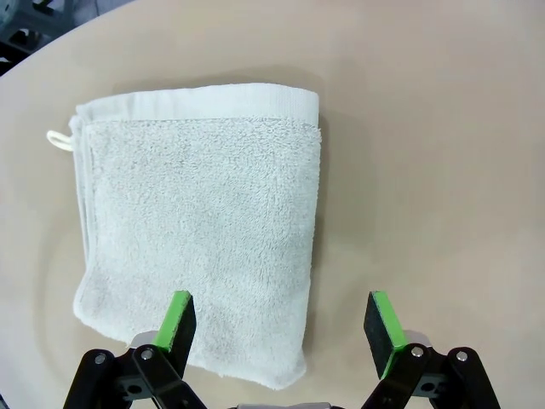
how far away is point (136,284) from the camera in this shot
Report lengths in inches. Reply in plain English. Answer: Maybe 8.0 inches.
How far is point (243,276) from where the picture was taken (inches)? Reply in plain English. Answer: Maybe 7.0 inches.
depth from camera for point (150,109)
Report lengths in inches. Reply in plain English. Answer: Somewhere near 6.9 inches.
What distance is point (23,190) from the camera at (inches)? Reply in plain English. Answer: Approximately 9.4 inches.
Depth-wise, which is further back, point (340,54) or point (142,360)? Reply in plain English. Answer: Point (340,54), I'd say.
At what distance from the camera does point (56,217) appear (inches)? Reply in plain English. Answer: Close to 9.1 inches.
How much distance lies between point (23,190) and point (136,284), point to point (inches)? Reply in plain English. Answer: roughly 7.0 inches
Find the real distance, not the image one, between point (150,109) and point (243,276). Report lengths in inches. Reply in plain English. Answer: My estimate is 4.7 inches.
